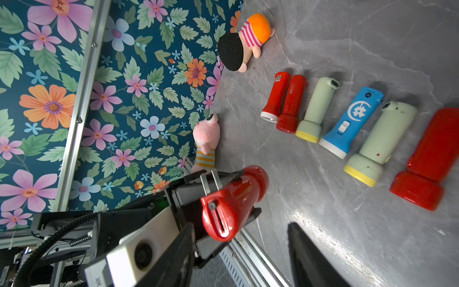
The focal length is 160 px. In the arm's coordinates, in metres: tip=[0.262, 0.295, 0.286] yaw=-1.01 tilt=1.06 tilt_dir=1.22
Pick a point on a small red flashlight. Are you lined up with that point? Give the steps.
Small red flashlight: pixel (270, 115)
Going straight down, the gripper lands at: (357, 207)
Offset right in the image: about -0.130 m
Offset up in the image: about 0.187 m
Image right, in the arm's axes = (cos(yaw), sin(yaw)) = (cos(-1.01), sin(-1.01)) = (0.532, -0.847)
Image up, in the arm's axes = (-sin(yaw), cos(yaw)) = (0.847, 0.532)
Move = offset right * image right + offset up * image up = -0.130 * (0.532, -0.847) + 0.187 * (0.847, 0.532) = (0.089, 0.210) m
New position = tip + move = (0.262, 0.295) + (0.089, 0.210) = (0.351, 0.505) m
Distance to move = sqrt(0.089^2 + 0.210^2) = 0.228 m
Lined up (within 0.02 m)? 0.228 >= 0.02, so no
